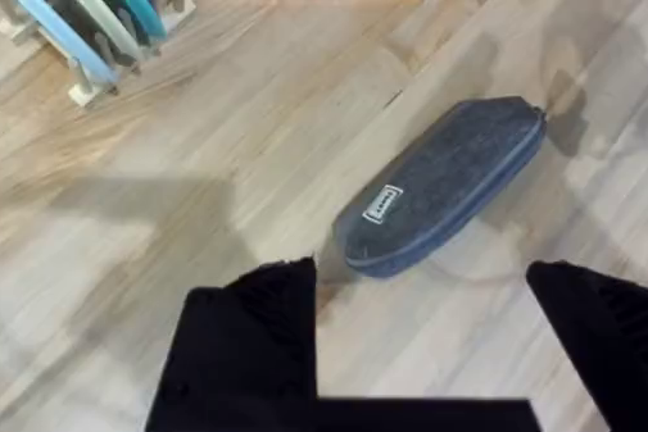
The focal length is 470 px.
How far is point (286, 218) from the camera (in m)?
0.426
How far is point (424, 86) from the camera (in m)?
0.472
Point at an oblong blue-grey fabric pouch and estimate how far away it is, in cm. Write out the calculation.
Location: (458, 164)
Edges: (350, 267), (525, 101)
Span in the image = sqrt((525 - 350)^2 + (267 - 101)^2) = 241 px
True span: about 22.4 cm
Depth = focal length * true span / span in the image = 470 * 22.4 / 241 = 43.7 cm
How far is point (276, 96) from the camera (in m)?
0.424
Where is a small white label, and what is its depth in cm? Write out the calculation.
Location: (390, 192)
Edges: (371, 221), (393, 186)
Span in the image = sqrt((393 - 371)^2 + (221 - 186)^2) = 41 px
True span: about 3.6 cm
Depth = focal length * true span / span in the image = 470 * 3.6 / 41 = 41.3 cm
